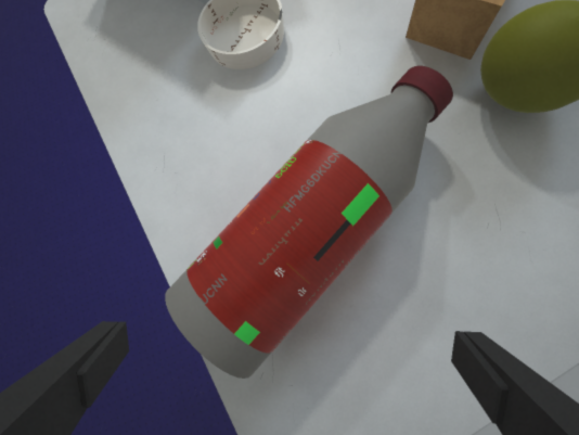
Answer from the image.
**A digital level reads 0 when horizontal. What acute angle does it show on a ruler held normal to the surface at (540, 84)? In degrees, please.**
Around 25 degrees.

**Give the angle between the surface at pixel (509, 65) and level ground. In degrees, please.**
Around 65 degrees.

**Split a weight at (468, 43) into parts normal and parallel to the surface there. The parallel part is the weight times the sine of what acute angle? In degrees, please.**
Around 90 degrees.

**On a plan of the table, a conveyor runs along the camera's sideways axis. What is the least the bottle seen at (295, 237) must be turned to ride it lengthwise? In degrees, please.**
Around 47 degrees.

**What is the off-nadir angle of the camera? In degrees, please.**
Around 15 degrees.

